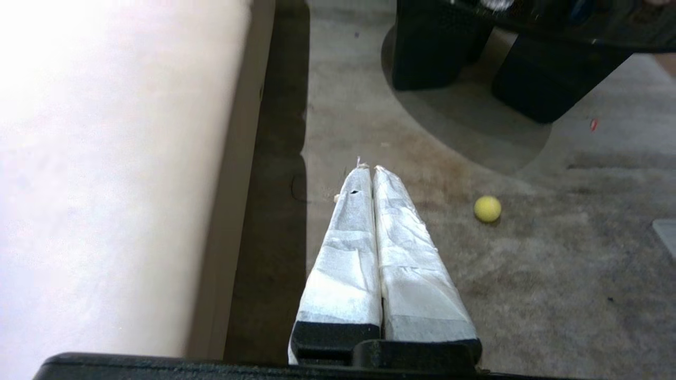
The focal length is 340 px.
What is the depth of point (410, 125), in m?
1.094
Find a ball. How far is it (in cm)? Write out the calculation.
Pixel: (487, 208)
Endpoints: (487, 195), (487, 223)
Span in pixels = 223 − 195 = 28 px
Real span ≈ 7.2 cm
Depth = focal length × real span / span in pixels = 340 × 7.2 / 28 = 87.4 cm
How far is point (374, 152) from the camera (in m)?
1.010
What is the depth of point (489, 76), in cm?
127.7
